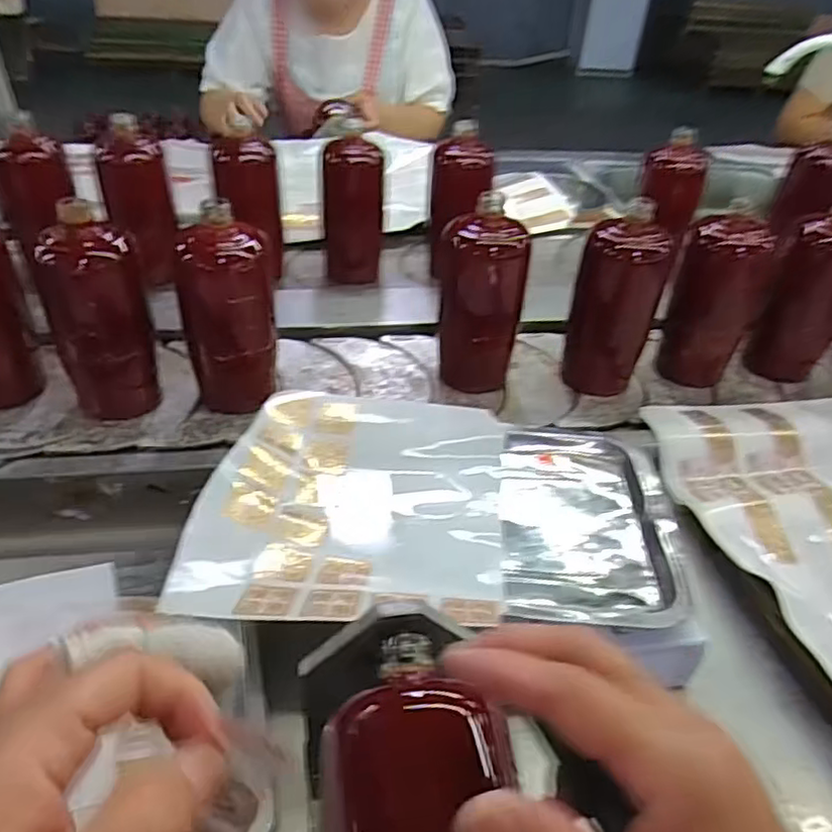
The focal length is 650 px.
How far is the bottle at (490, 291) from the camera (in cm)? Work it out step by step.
Endpoints: (491, 189), (472, 393)
Real span ~ 20.1 cm
Apparent span = sqrt((491 - 472)**2 + (393 - 189)**2) = 205 px
Depth = focal length * real span / apparent span = 650 * 20.1 / 205 = 63.7 cm
